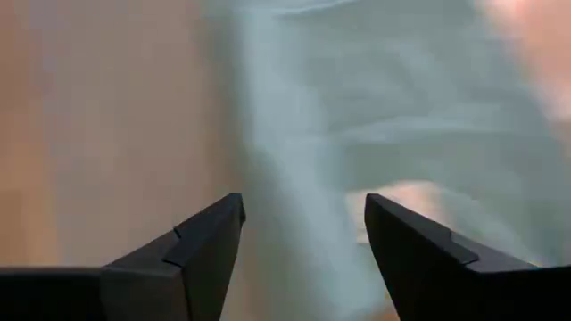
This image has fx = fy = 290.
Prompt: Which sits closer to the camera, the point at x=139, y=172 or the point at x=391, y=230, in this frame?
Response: the point at x=391, y=230

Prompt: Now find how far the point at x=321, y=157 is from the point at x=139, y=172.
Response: 5.4 inches

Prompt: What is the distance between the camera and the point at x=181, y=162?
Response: 8.6 inches

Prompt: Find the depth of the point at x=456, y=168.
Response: 8.1 inches

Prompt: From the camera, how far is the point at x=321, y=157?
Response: 8.4 inches

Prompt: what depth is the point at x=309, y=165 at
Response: 8.3 inches

